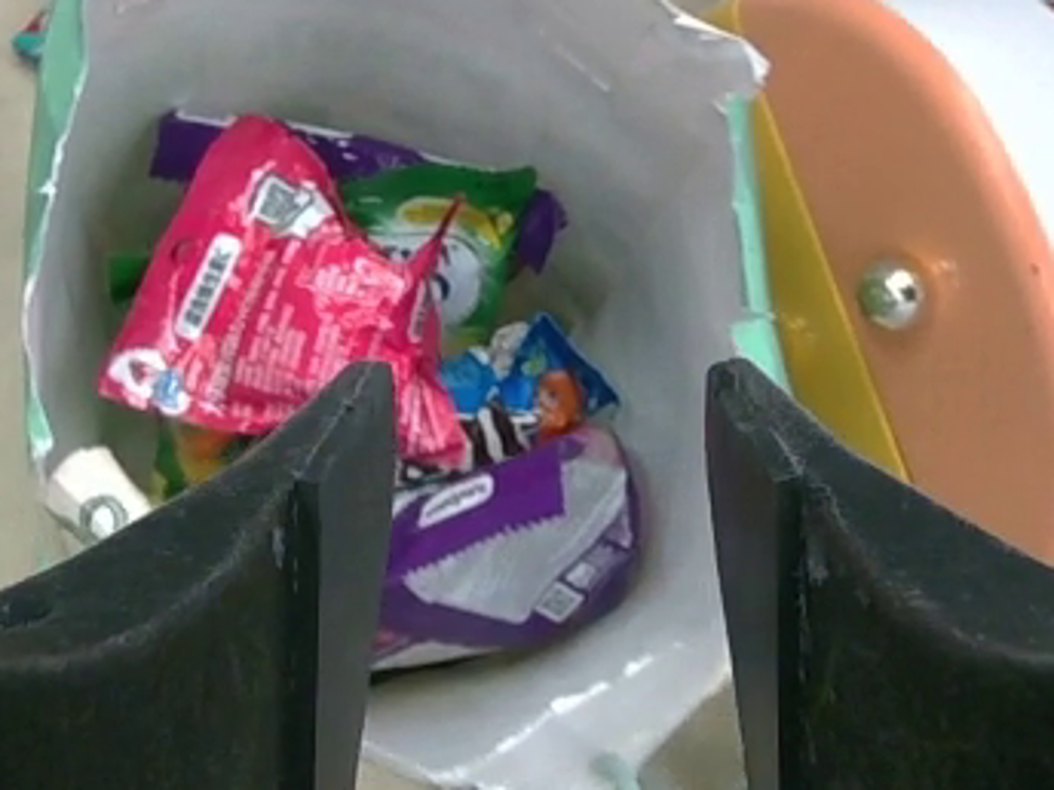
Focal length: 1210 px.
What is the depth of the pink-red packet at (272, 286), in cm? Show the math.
Actual span: about 8.3 cm
Opposite edges: (157, 248), (439, 341)
Apparent span = sqrt((439 - 157)^2 + (341 - 248)^2) = 297 px
Distance = focal length * actual span / apparent span = 1210 * 8.3 / 297 = 33.8 cm
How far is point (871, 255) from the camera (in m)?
0.360
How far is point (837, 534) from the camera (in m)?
0.090
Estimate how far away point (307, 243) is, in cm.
33.6
